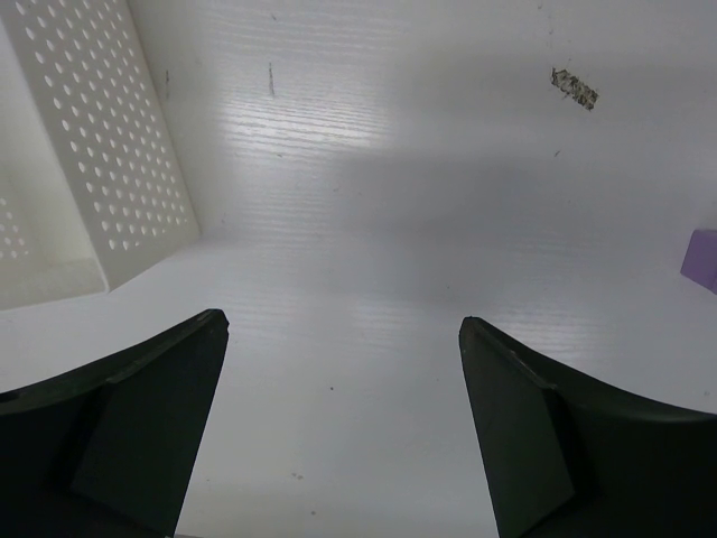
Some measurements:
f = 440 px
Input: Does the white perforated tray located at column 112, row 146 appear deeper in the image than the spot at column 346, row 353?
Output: No
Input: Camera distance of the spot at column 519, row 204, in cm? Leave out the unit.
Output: 27.1
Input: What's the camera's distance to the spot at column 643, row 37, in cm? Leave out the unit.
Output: 23.6
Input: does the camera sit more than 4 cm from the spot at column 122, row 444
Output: Yes
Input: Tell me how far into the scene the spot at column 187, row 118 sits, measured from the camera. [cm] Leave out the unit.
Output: 27.0
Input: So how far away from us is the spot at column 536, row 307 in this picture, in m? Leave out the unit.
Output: 0.292
